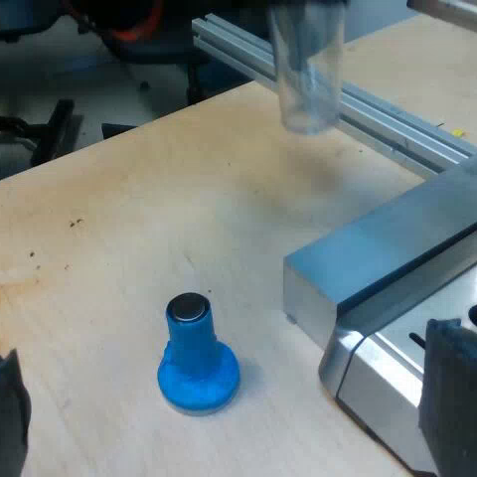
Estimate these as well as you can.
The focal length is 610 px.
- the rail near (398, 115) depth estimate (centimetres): 53.3
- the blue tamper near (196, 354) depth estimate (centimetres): 34.6
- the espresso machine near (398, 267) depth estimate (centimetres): 37.1
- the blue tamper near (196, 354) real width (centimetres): 4.3
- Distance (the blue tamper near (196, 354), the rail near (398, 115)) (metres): 0.310
